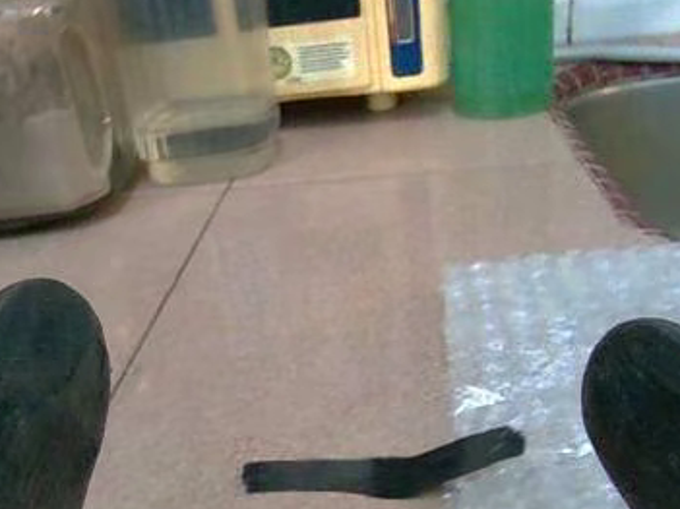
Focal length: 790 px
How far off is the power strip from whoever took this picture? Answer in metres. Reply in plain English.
I don't see a power strip.
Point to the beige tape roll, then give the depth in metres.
This image doesn't seem to have a beige tape roll in it.
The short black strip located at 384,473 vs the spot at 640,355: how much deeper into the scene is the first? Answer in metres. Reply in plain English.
The gap is 0.113 m.
